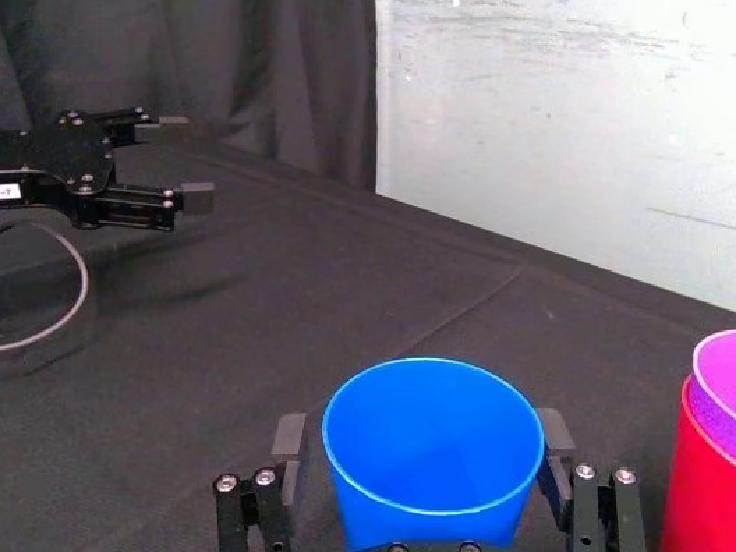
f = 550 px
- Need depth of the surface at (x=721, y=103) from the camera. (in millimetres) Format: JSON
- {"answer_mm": 565}
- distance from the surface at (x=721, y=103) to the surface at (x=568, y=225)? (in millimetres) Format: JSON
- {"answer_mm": 232}
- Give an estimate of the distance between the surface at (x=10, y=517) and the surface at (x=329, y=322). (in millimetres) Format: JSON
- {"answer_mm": 190}
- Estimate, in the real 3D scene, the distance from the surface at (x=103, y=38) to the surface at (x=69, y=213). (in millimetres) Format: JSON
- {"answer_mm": 501}
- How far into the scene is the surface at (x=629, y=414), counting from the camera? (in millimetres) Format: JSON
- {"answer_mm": 279}
